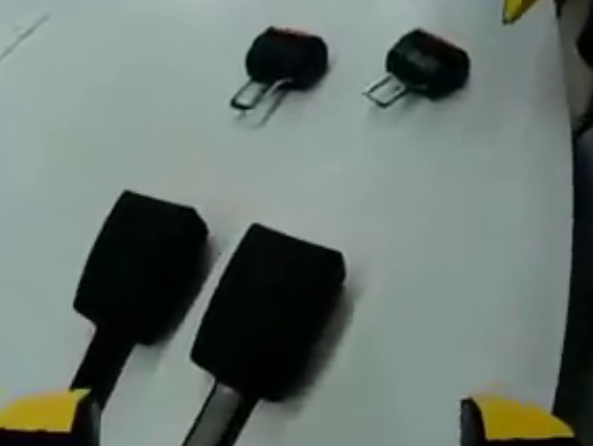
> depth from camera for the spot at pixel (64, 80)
Estimated at 34.8 centimeters.
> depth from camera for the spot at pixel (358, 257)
Estimated at 23.4 centimeters.
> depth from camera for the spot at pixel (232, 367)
Estimated at 18.1 centimeters.
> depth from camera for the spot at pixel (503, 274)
Estimated at 22.0 centimeters.
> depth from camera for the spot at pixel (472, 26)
Estimated at 33.9 centimeters.
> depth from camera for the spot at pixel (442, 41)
Estimated at 29.6 centimeters.
